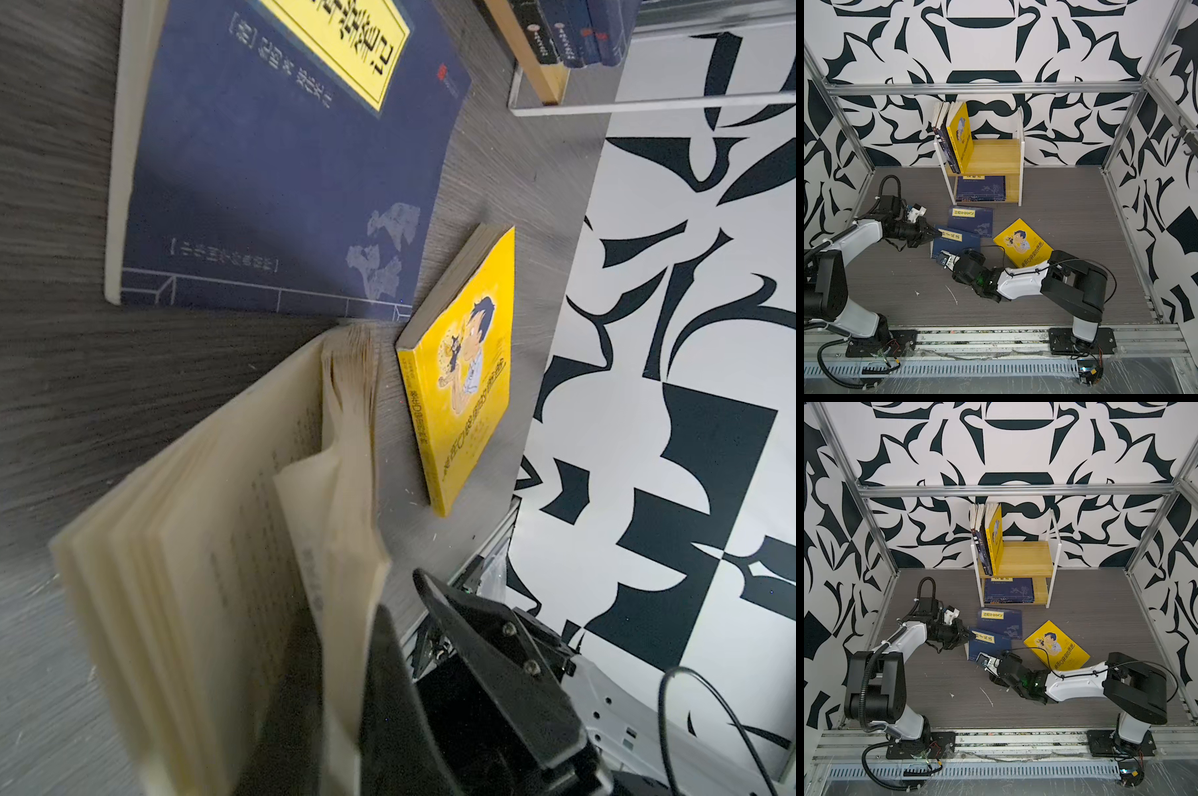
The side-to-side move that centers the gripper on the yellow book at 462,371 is 105 mm right.
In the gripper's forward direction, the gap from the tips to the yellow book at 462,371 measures 264 mm.
